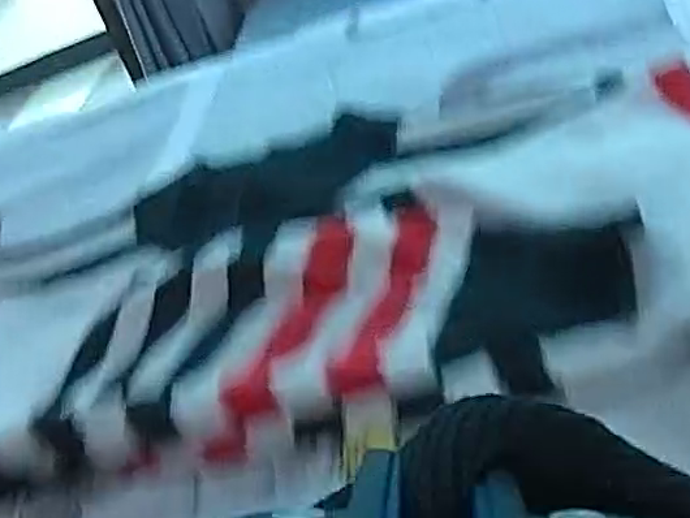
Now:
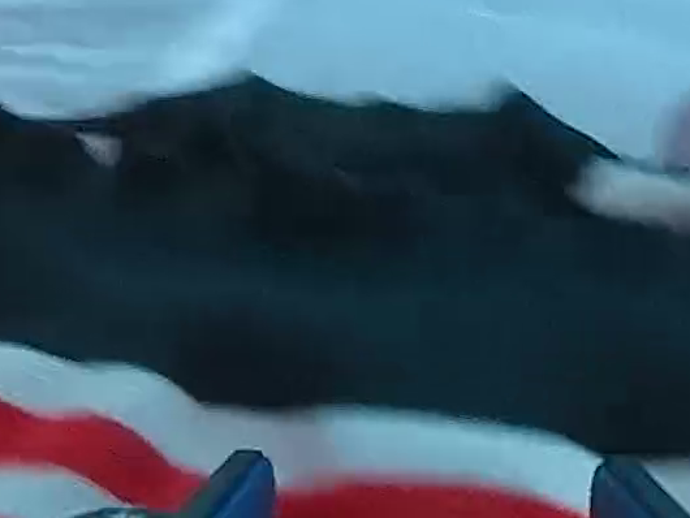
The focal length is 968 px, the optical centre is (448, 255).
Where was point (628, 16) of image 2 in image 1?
[410, 47]
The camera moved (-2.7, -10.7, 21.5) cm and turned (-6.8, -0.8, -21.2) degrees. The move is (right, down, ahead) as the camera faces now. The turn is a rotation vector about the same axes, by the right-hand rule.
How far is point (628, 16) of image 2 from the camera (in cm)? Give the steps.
In image 1: (410, 47)
Lens distortion: too large to triangulate
Depth by eye ≈ 39.2 cm
